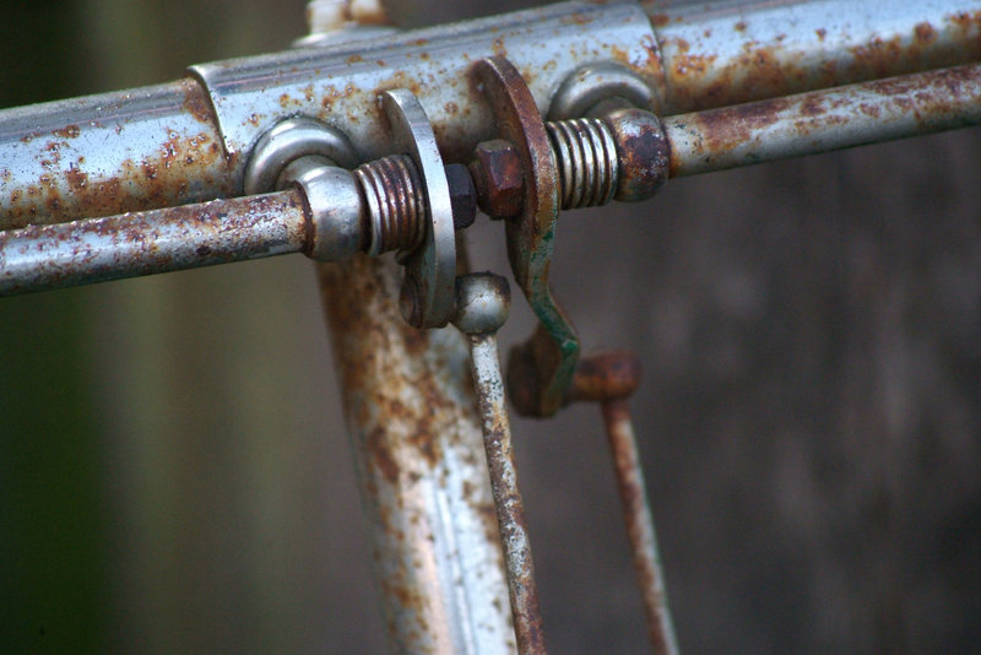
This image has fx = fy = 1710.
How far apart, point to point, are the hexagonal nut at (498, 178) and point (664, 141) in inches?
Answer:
1.3 inches
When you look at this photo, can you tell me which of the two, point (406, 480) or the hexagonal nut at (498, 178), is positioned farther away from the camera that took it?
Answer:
point (406, 480)
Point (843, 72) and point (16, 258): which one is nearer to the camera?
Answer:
point (16, 258)
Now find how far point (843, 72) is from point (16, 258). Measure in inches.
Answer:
6.7 inches
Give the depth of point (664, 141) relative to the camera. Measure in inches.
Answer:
12.4 inches
